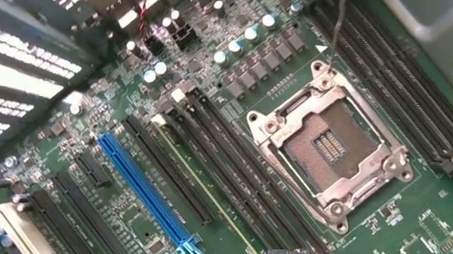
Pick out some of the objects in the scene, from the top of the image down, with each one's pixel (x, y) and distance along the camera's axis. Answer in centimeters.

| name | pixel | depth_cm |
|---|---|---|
| cylindrical capacitor | [218, 5] | 23.8 |
| cylindrical capacitor | [268, 21] | 24.2 |
| cylindrical capacitor | [235, 47] | 24.1 |
| black PCIe slot | [348, 48] | 24.4 |
| cylindrical capacitor | [220, 58] | 24.1 |
| black PCIe slot | [168, 172] | 23.7 |
| black RAM slot | [94, 173] | 23.8 |
| black PCIe slot | [250, 210] | 24.0 |

